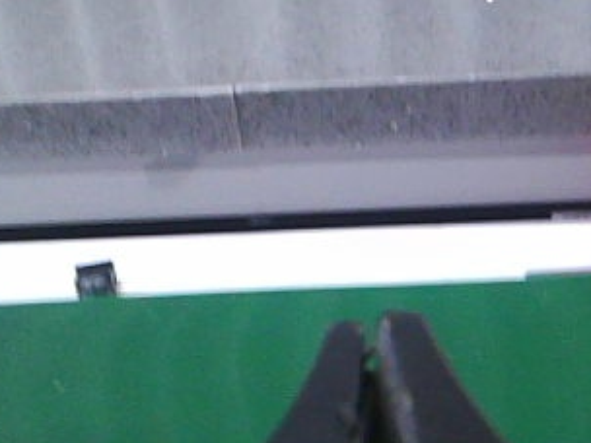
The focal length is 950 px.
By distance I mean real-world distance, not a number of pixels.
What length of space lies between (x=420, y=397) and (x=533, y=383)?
24.7cm

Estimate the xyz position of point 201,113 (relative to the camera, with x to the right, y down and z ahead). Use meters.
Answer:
(-0.054, -0.062, 0.547)

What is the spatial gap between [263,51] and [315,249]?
0.421ft

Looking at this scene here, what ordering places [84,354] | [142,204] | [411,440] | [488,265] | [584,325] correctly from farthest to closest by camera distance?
[142,204] → [488,265] → [84,354] → [584,325] → [411,440]

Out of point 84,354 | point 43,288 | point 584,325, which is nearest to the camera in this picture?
point 584,325

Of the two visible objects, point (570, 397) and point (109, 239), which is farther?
point (109, 239)

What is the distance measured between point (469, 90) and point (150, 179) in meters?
0.205

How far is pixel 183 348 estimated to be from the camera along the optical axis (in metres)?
0.371

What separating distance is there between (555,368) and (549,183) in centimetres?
24.4

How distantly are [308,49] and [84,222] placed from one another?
0.585 feet

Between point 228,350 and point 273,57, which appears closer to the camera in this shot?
point 228,350

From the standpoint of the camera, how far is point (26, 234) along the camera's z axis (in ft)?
2.059

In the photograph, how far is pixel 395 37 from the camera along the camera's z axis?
0.585 m

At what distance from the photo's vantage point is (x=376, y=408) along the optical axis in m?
0.092

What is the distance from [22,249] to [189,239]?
0.104m

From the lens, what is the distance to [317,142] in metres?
0.545

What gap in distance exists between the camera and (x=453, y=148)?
544 mm

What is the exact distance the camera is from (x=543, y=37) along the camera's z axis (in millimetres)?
556

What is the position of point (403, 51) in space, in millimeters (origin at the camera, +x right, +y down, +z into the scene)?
(64, -101, 562)

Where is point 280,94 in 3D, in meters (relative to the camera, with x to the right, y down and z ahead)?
(-0.008, -0.071, 0.534)

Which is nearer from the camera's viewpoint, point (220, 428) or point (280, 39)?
point (220, 428)

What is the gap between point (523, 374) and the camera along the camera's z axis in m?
0.332

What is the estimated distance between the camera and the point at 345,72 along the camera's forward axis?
544 millimetres
